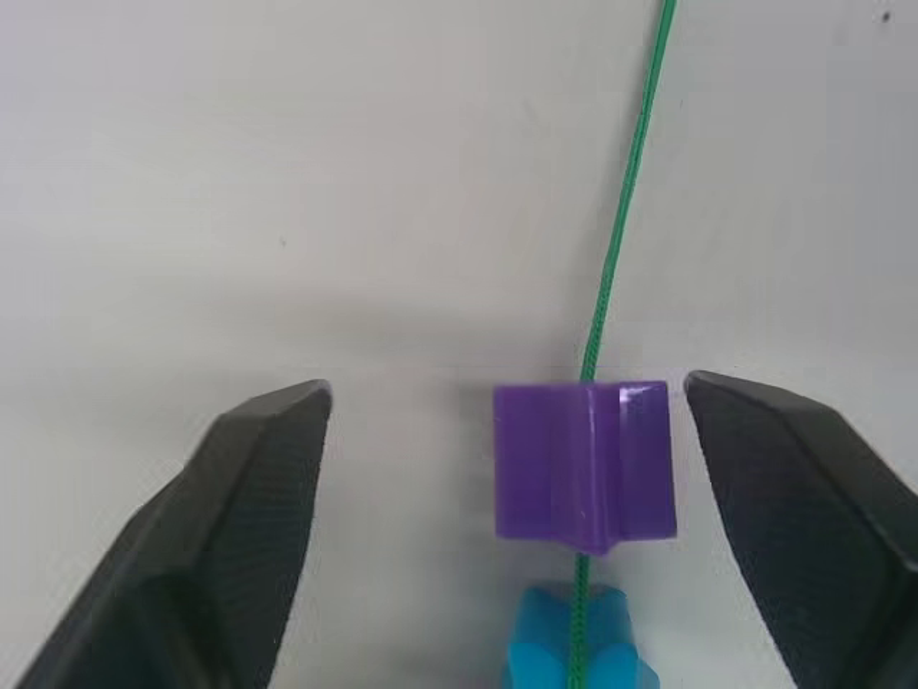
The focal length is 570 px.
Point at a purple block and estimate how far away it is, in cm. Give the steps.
Pixel: (581, 448)
Opposite edges: (497, 472), (671, 466)
Apparent span = √((671 − 497)² + (472 − 466)²) = 174 px
True span ≈ 2.8 cm
Depth = focal length × true span ÷ apparent span = 570 × 2.8 ÷ 174 = 9.2 cm
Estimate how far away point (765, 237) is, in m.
0.11
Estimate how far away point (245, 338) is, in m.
0.12
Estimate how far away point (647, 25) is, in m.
0.12
